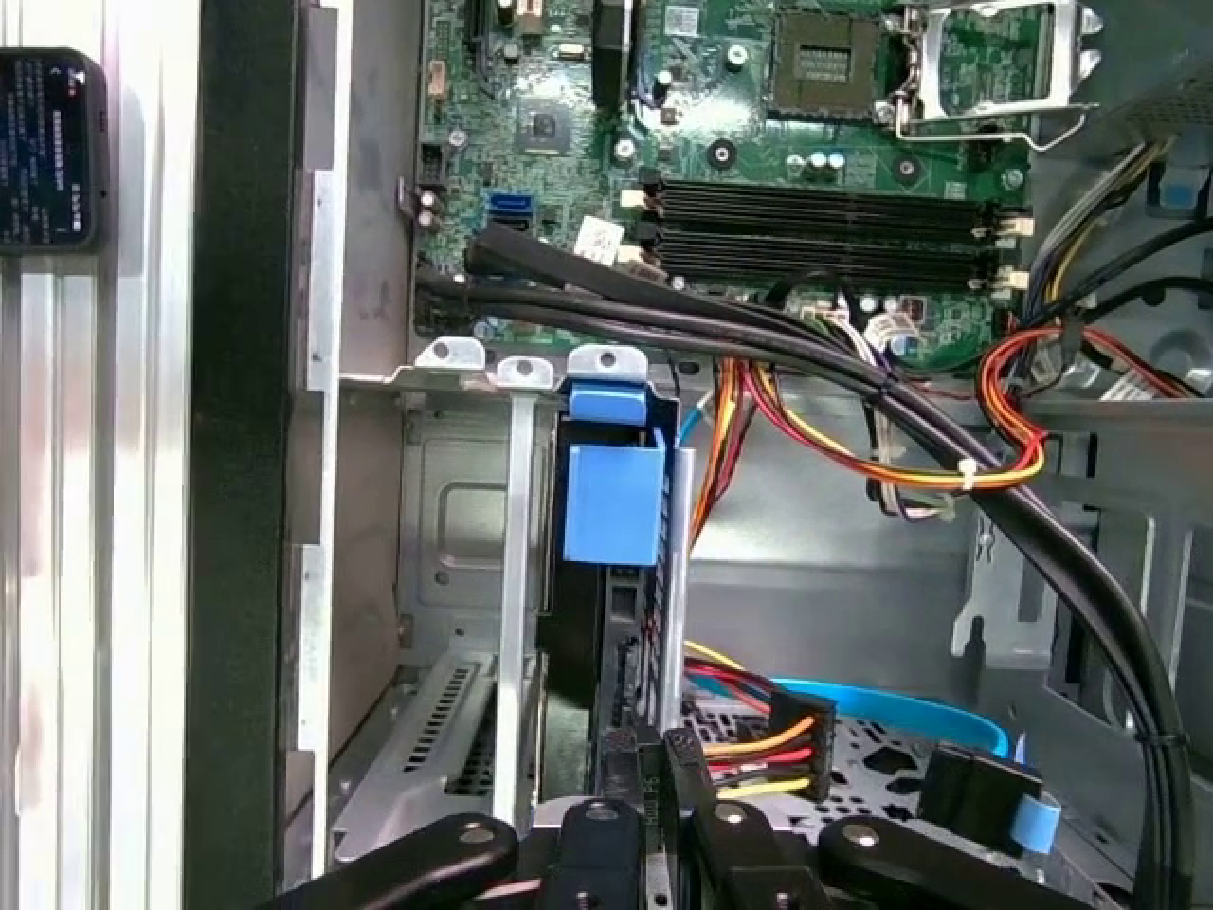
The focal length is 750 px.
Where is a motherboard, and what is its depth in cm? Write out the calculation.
Location: (706, 146)
Edges: (421, 124), (1024, 199)
Apparent size = sqrt((1024 - 421)^2 + (199 - 124)^2) = 608 px
True size: about 24.5 cm
Distance from the camera = focal length * true size / apparent size = 750 * 24.5 / 608 = 30.2 cm
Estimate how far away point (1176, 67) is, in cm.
23.7
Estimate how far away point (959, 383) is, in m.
0.30
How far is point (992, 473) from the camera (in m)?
0.22
